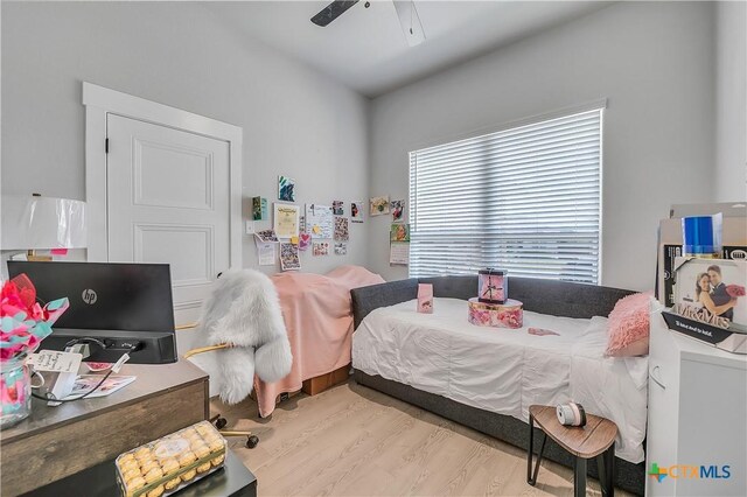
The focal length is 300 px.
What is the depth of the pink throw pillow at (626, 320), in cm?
128.3
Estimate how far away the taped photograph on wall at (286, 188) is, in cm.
268.2
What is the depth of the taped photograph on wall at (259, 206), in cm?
243.9
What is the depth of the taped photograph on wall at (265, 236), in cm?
254.5
